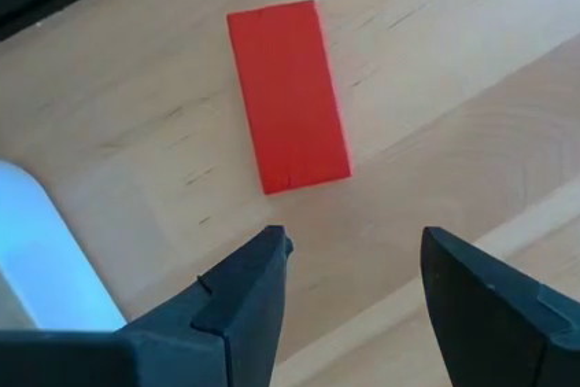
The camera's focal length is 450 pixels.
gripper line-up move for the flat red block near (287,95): left by 0.019 m, up by 0.029 m
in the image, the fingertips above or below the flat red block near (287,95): below
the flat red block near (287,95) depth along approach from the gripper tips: 0.051 m
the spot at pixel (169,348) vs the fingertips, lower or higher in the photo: lower
